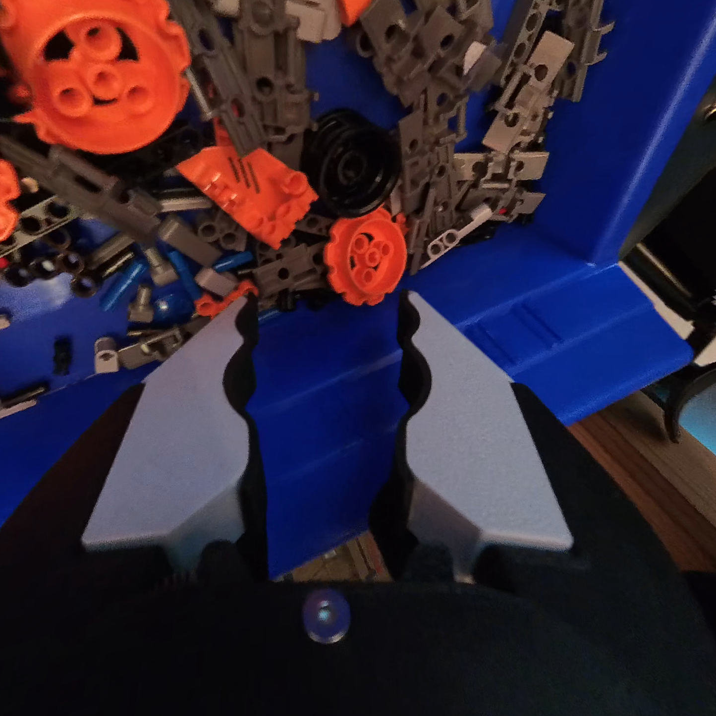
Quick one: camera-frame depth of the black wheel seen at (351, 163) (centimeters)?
Roughly 13 centimeters
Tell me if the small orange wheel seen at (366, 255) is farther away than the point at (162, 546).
Yep
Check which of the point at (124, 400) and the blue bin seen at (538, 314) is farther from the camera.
The blue bin seen at (538, 314)
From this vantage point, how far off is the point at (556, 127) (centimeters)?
Roughly 17 centimeters
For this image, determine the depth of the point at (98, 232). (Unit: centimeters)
Roughly 12 centimeters
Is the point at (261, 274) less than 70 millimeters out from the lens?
Nope
